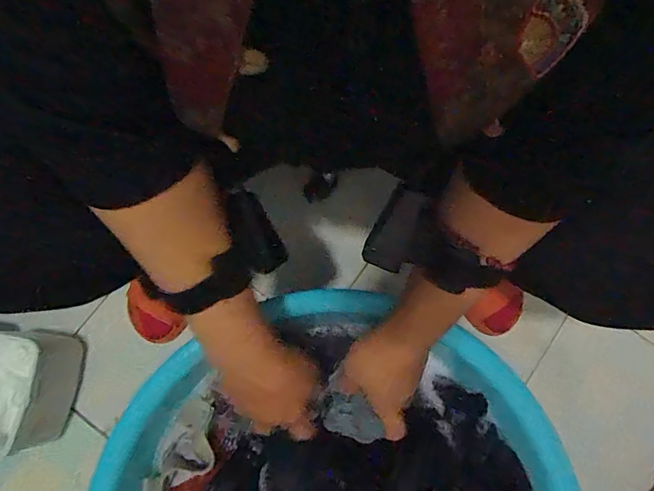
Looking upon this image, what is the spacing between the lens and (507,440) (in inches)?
18.14

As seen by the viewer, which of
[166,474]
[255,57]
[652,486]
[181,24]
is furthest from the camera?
[652,486]

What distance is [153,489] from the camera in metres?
0.453

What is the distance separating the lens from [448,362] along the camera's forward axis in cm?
47.7

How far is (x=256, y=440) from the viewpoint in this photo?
0.471 m

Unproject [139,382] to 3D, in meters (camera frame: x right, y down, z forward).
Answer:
(-0.309, 0.225, 0.740)

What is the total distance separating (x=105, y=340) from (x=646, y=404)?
829mm

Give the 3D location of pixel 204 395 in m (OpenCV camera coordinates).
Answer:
(-0.132, 0.160, 0.482)

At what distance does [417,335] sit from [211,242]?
186 mm

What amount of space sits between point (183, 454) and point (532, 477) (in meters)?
0.351

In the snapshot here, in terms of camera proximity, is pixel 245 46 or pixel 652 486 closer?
pixel 245 46

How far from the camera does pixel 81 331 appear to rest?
677 mm

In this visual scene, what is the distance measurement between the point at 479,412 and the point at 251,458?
0.244 m

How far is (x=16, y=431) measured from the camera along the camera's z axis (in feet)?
1.847

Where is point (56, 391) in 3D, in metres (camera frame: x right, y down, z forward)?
(-0.378, 0.203, 0.630)

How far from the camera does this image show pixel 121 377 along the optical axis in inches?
28.36

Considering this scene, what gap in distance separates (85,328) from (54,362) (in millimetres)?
71

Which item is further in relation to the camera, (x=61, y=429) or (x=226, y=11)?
(x=61, y=429)

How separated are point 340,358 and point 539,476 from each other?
8.86 inches

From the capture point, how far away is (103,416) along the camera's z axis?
693mm

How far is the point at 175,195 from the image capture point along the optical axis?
297mm

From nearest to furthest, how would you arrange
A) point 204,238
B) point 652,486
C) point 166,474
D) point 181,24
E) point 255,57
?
point 181,24 < point 255,57 < point 204,238 < point 166,474 < point 652,486

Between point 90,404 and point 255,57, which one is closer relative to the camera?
point 255,57
